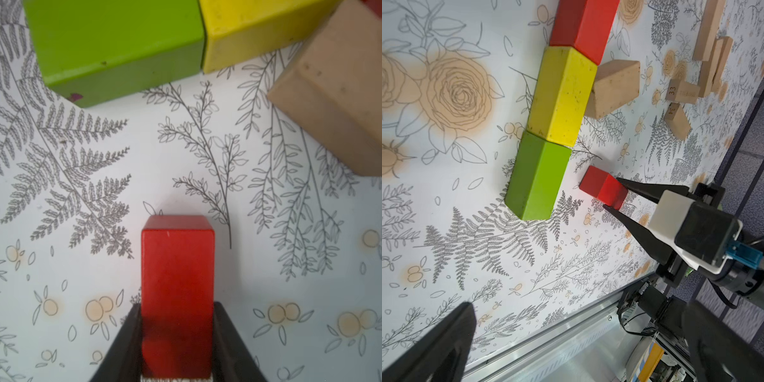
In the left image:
1. How far does the spot at pixel (245, 142) lie from the point of view of this shot? Answer in mm. A rough figure will do. Don't use digits.
one hundred nine millimetres
2. Which is further into the scene, the green block at pixel (114, 43) or the mat at pixel (294, 264)?
the mat
3. Give me the range from the camera to the short red block at pixel (178, 257). Answer in mm. A rough figure will do. Don't use digits.
eighty-two millimetres
4. the depth at the spot at pixel (233, 186)? Answer in mm. A rough figure will do. Don't use digits.
one hundred eleven millimetres
5. Is the spot at pixel (338, 30) nearer the camera than the spot at pixel (132, 293) is?
yes
